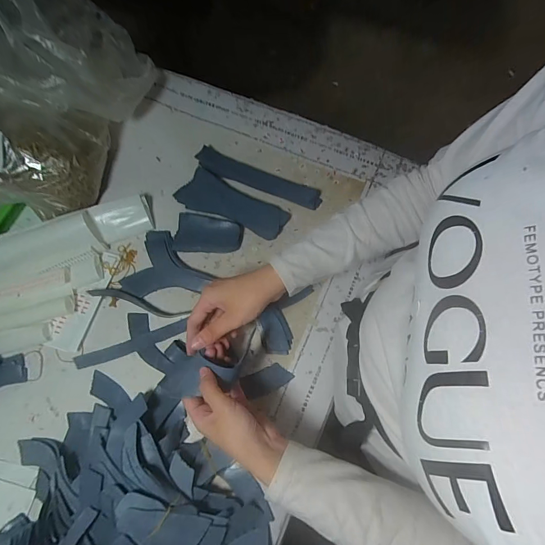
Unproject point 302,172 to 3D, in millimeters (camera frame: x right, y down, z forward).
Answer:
(48, -160, 541)

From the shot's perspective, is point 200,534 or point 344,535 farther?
point 200,534

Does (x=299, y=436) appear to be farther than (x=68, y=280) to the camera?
No

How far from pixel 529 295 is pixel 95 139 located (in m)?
0.558

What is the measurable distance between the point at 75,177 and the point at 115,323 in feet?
0.693

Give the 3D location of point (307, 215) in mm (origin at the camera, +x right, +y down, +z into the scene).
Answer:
(54, -87, 518)

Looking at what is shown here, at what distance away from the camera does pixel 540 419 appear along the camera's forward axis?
0.144 metres

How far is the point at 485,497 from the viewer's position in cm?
15.7

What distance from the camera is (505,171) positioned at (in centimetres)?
19.0

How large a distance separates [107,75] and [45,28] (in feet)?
0.274

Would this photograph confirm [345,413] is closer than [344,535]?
No

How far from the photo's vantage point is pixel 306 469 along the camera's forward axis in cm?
31.4

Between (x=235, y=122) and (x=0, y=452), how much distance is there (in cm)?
57.6

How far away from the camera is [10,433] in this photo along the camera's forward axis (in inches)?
17.35

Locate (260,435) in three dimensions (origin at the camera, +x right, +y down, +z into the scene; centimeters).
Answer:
(-1.1, 15.8, 32.8)

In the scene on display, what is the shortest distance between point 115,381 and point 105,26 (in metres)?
0.573

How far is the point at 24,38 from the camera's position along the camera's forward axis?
0.392 m

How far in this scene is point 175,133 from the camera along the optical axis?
569 mm

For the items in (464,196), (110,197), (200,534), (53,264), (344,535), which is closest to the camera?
(464,196)

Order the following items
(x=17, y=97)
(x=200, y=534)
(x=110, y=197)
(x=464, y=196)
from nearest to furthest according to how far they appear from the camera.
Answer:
(x=464, y=196) < (x=200, y=534) < (x=17, y=97) < (x=110, y=197)

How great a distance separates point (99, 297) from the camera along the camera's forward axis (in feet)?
1.583

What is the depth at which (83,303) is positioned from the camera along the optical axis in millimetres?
478

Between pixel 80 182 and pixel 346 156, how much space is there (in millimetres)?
402
